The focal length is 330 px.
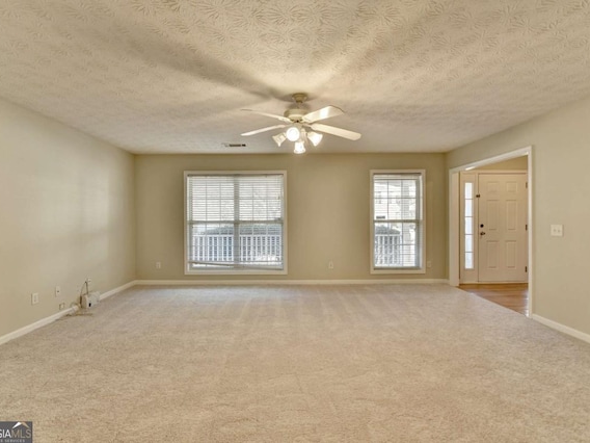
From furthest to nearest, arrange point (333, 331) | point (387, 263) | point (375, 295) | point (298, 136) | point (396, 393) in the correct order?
point (387, 263), point (375, 295), point (333, 331), point (298, 136), point (396, 393)

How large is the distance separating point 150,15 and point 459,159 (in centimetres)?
516

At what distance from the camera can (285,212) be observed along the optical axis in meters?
6.04

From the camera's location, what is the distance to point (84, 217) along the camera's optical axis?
4638 millimetres

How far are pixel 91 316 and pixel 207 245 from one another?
230cm

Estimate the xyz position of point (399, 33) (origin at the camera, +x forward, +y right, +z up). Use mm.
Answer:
(2085, 665, 1191)

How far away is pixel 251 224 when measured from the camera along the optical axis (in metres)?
6.13

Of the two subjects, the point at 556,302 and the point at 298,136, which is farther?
the point at 556,302

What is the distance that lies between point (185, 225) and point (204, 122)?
2.58 meters

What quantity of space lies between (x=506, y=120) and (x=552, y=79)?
124 cm

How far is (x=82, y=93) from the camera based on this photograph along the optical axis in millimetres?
3149

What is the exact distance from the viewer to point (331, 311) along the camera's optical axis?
4.31 meters

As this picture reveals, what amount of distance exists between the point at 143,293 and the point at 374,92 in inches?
182

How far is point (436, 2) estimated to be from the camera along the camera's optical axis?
1.79m

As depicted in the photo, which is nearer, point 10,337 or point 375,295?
point 10,337

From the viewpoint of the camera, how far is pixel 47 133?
12.8 ft

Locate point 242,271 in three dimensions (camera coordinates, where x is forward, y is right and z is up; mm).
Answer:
(6091, -962, -929)

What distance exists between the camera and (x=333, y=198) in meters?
6.06

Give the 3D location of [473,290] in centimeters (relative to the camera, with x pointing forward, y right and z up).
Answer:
(553, 301, -117)

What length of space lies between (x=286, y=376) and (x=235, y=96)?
2.54 metres

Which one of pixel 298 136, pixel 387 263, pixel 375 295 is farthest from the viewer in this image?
pixel 387 263

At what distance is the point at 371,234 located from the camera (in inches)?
238

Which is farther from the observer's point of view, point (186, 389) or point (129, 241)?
point (129, 241)
